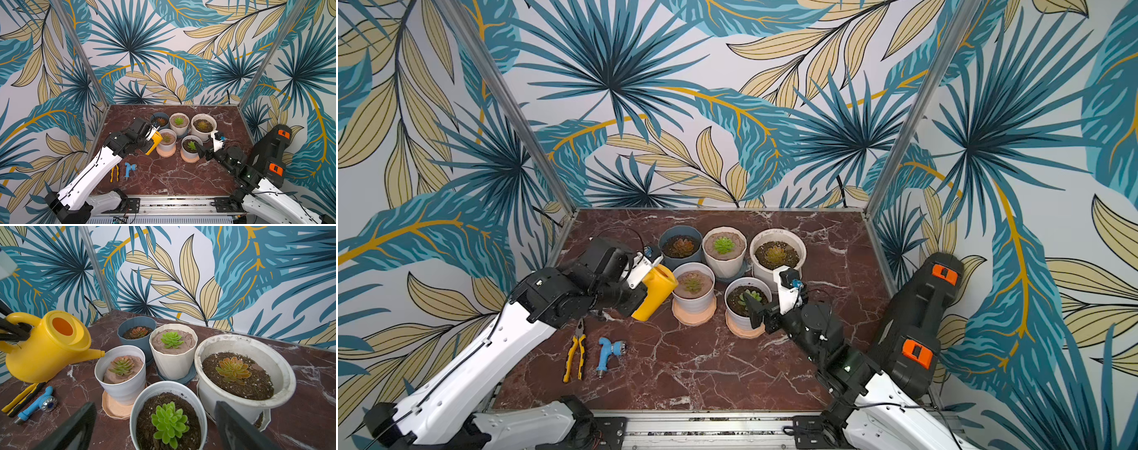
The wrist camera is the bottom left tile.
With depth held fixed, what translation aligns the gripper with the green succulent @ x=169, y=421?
Right by 2.4 centimetres / down by 12.4 centimetres
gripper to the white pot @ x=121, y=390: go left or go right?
Left
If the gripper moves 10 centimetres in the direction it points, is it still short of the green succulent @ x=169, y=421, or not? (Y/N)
N
